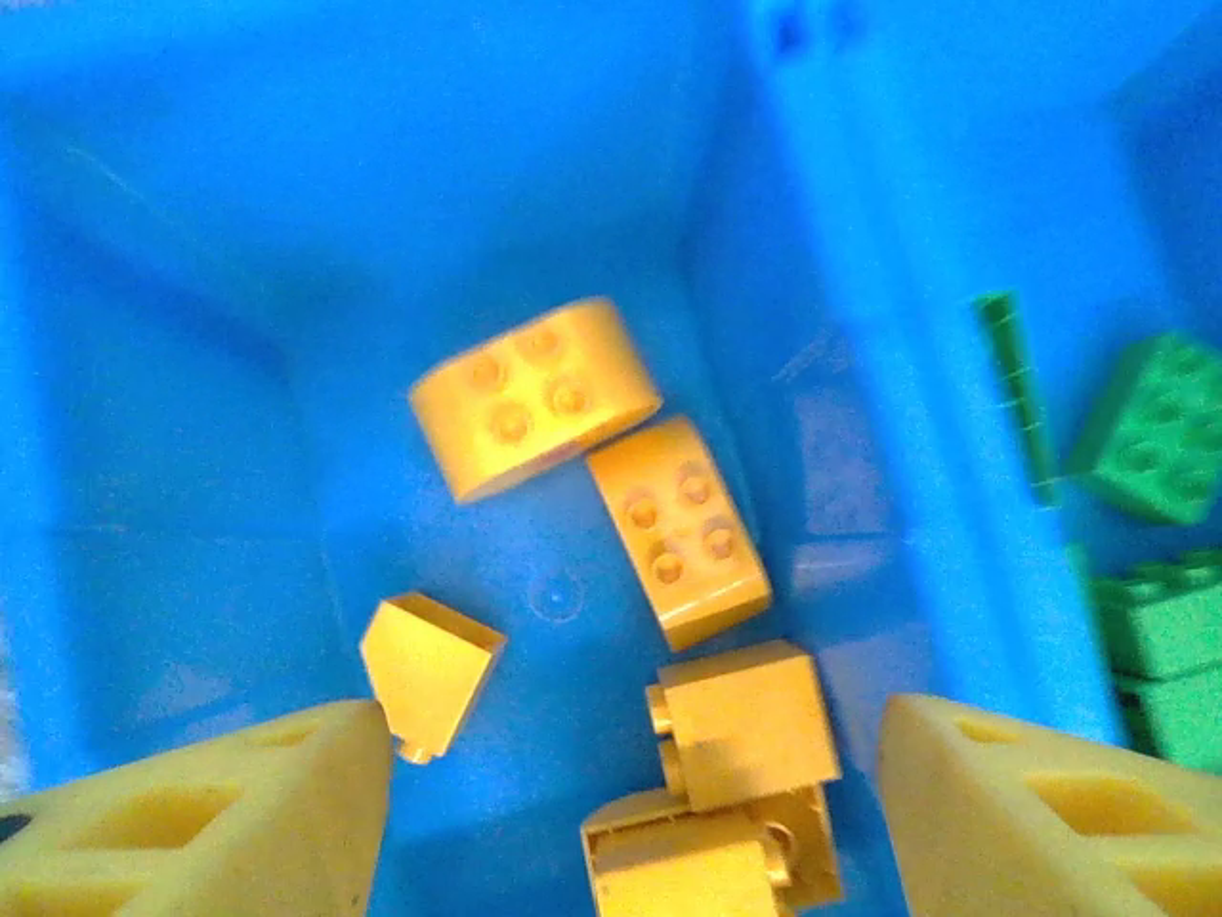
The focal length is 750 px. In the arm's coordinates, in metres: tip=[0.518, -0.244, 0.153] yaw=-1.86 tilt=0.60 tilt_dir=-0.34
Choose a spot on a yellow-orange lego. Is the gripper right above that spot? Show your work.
Yellow-orange lego: pixel (430, 658)
Spot straight below the gripper: (617, 646)
Offset right in the image ≈ -0.048 m
Offset up in the image ≈ 0.000 m
Image right, in the arm's axes = (cos(yaw), sin(yaw)) = (cos(-1.86), sin(-1.86)) = (-0.285, -0.958)
Image up, in the arm's axes = (-sin(yaw), cos(yaw)) = (0.958, -0.285)
Move = offset right × image right + offset up × image up = -0.048 × (-0.285, -0.958) + 0.000 × (0.958, -0.285) = (0.014, 0.046) m
New position = tip + move = (0.518, -0.244) + (0.014, 0.046) = (0.532, -0.198) m
Distance to move = √(0.014² + 0.046²) = 0.048 m
Lined up (within 0.02 m)? 0.048 ≥ 0.02, so no
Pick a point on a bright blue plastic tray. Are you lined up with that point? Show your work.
Bright blue plastic tray: pixel (273, 205)
Spot straight below the gripper: (617, 646)
Offset right in the image ≈ -0.083 m
Offset up in the image ≈ 0.109 m
Image right, in the arm's axes = (cos(yaw), sin(yaw)) = (cos(-1.86), sin(-1.86)) = (-0.285, -0.958)
Image up, in the arm's axes = (-sin(yaw), cos(yaw)) = (0.958, -0.285)
Move = offset right × image right + offset up × image up = -0.083 × (-0.285, -0.958) + 0.109 × (0.958, -0.285) = (0.128, 0.048) m
New position = tip + move = (0.518, -0.244) + (0.128, 0.048) = (0.646, -0.196) m
Distance to move = √(0.128² + 0.048²) = 0.137 m
Lined up (within 0.02 m)? 0.137 ≥ 0.02, so no
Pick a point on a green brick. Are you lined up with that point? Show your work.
Green brick: pixel (1148, 453)
Spot straight below the gripper: (617, 646)
Offset right in the image ≈ 0.152 m
Offset up in the image ≈ 0.054 m
Image right, in the arm's axes = (cos(yaw), sin(yaw)) = (cos(-1.86), sin(-1.86)) = (-0.285, -0.958)
Image up, in the arm's axes = (-sin(yaw), cos(yaw)) = (0.958, -0.285)
Move = offset right × image right + offset up × image up = 0.152 × (-0.285, -0.958) + 0.054 × (0.958, -0.285) = (0.008, -0.161) m
New position = tip + move = (0.518, -0.244) + (0.008, -0.161) = (0.526, -0.405) m
Distance to move = √(0.008² + (-0.161)²) = 0.161 m
Lined up (within 0.02 m)? 0.161 ≥ 0.02, so no
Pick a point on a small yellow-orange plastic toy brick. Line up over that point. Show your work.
Small yellow-orange plastic toy brick: pixel (562, 383)
Spot straight below the gripper: (617, 646)
Offset right in the image ≈ -0.014 m
Offset up in the image ≈ 0.070 m
Image right, in the arm's axes = (cos(yaw), sin(yaw)) = (cos(-1.86), sin(-1.86)) = (-0.285, -0.958)
Image up, in the arm's axes = (-sin(yaw), cos(yaw)) = (0.958, -0.285)
Move = offset right × image right + offset up × image up = -0.014 × (-0.285, -0.958) + 0.070 × (0.958, -0.285) = (0.071, -0.007) m
New position = tip + move = (0.518, -0.244) + (0.071, -0.007) = (0.589, -0.251) m
Distance to move = √(0.071² + (-0.007)²) = 0.071 m
Lined up before the move (within 0.02 m)? 0.071 ≥ 0.02, so no
